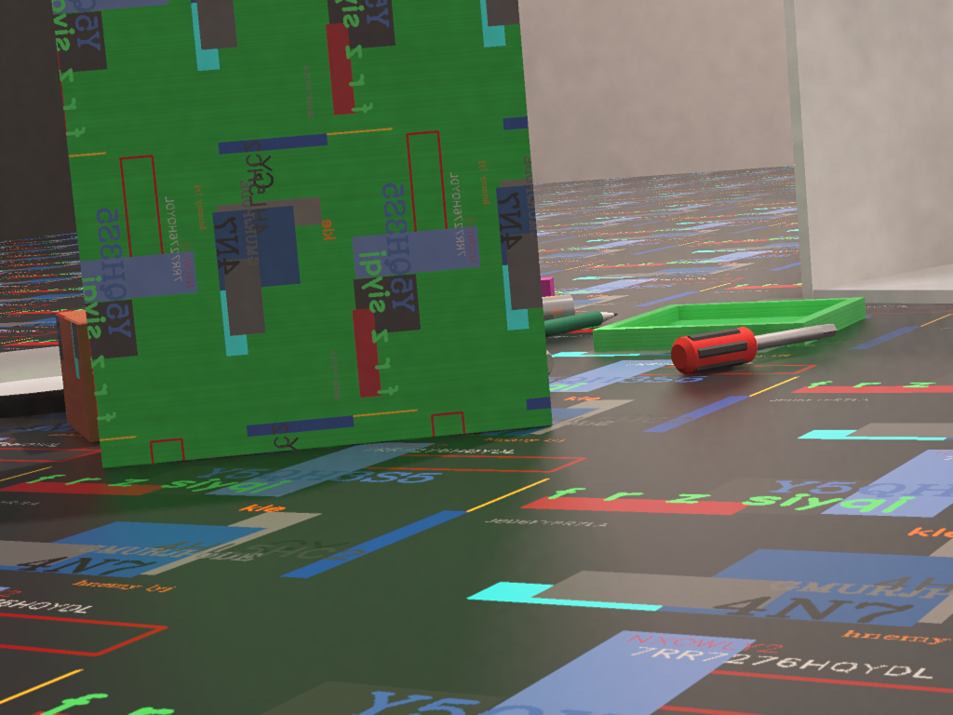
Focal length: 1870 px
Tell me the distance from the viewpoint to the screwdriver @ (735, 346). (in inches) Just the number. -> 35.9
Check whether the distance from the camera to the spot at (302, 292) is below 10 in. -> no
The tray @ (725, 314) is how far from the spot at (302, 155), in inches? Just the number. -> 16.8
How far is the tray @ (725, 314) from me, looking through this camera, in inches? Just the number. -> 44.2
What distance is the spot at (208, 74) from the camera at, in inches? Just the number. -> 29.8
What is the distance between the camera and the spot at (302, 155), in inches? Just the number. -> 30.1
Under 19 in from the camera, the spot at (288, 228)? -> no
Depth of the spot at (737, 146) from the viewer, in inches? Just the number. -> 180.7
